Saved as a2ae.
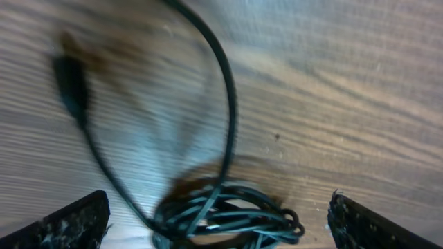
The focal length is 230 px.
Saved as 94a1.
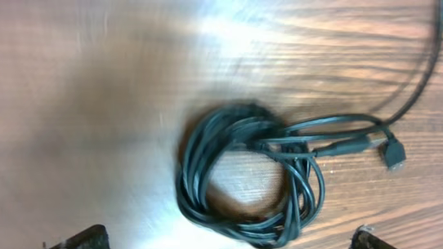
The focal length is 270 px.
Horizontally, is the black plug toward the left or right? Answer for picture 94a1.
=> right
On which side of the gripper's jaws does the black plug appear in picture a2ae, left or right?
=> left
